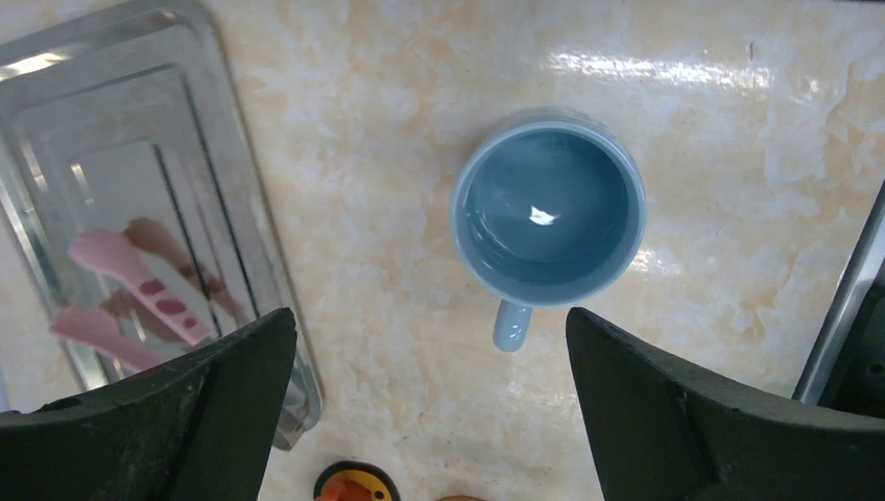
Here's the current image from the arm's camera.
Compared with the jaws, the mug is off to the right.
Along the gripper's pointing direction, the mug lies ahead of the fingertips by 13.0 centimetres.
